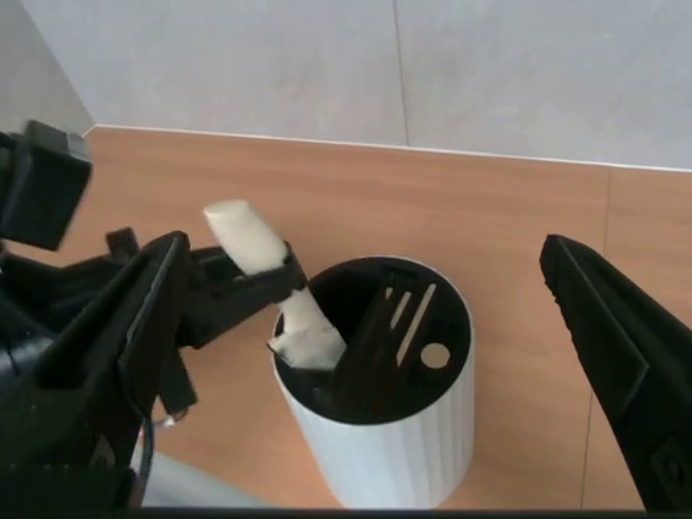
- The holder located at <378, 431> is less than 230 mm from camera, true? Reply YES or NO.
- NO
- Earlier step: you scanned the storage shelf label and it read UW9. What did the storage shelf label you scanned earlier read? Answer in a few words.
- It read UW9.
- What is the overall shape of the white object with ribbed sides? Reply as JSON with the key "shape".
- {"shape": "cylinder"}
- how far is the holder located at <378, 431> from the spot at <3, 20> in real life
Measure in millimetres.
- 1045 mm
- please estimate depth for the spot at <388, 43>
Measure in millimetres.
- 709 mm
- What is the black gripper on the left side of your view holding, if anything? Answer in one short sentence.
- It is holding a cream-white object with a rounded end and a flared lower end.
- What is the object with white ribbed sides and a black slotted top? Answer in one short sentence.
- It is a holder with slots in its top.
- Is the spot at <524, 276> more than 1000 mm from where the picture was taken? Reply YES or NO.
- NO
